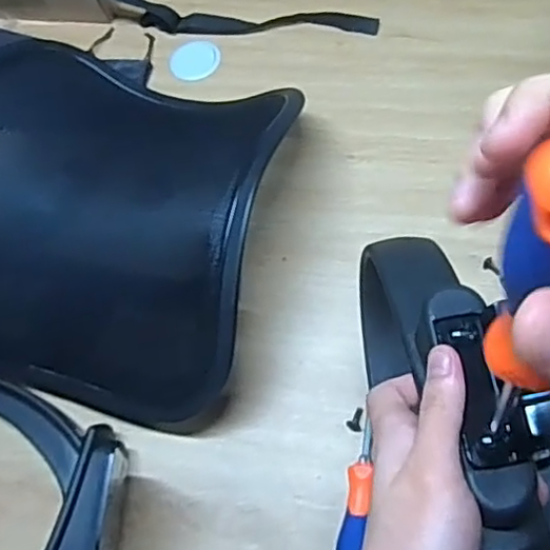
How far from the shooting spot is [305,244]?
763 mm

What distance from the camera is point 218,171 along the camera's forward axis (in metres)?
0.749

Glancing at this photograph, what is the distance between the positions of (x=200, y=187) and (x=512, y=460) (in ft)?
1.718

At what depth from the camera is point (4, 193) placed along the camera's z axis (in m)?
0.858

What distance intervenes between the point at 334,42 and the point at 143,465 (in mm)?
553

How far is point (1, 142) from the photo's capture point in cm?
86.3

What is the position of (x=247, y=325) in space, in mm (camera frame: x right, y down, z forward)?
(-25, 47, 742)

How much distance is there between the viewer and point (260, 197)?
79.4cm

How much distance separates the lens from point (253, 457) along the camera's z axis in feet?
2.273

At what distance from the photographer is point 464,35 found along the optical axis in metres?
0.832

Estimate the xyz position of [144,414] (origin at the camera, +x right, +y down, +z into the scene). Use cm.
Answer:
(-12.3, 13.0, 73.2)

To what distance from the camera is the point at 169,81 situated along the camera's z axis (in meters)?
0.888

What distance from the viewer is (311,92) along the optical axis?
835 millimetres

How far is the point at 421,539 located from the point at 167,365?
0.488 m

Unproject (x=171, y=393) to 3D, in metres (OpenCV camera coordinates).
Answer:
(-0.099, 0.112, 0.733)

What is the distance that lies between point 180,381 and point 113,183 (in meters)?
0.236

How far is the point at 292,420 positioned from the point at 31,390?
10.42 inches
